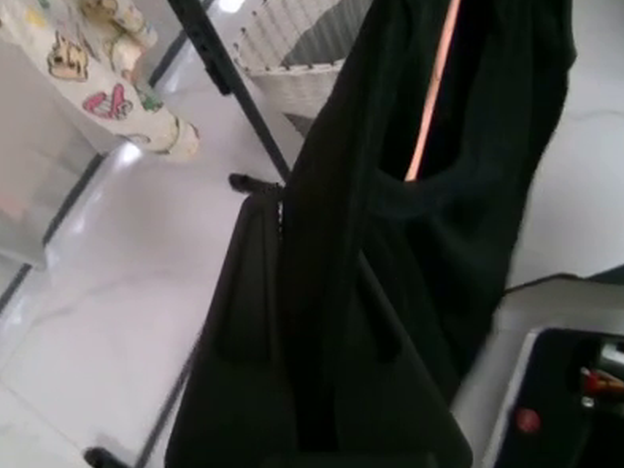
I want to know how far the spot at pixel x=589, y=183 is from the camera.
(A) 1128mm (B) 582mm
A
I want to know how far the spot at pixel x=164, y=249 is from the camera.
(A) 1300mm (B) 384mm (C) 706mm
A
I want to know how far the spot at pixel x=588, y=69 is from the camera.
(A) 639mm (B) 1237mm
B
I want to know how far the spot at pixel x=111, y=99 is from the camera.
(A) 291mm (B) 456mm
B
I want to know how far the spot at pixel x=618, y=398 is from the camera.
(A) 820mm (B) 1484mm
A
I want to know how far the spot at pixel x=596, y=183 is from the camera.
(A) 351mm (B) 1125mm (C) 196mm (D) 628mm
B
